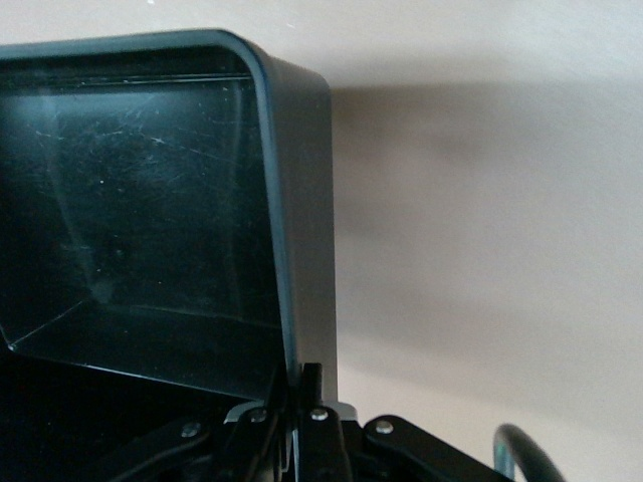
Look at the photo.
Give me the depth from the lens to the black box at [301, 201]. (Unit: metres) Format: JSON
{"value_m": 0.13}

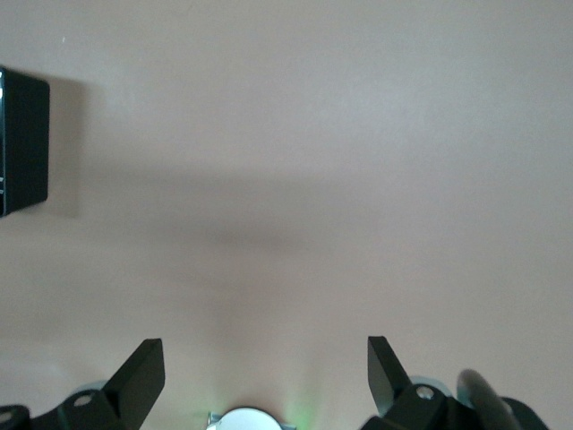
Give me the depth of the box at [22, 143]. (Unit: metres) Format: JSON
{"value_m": 0.56}

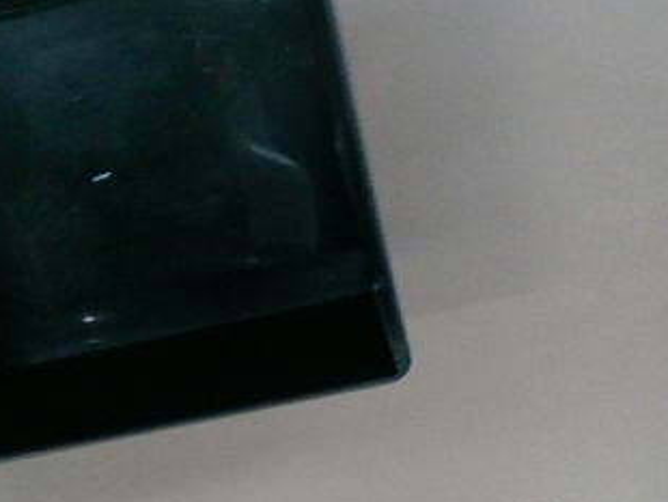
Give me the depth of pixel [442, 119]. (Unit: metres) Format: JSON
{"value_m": 0.50}

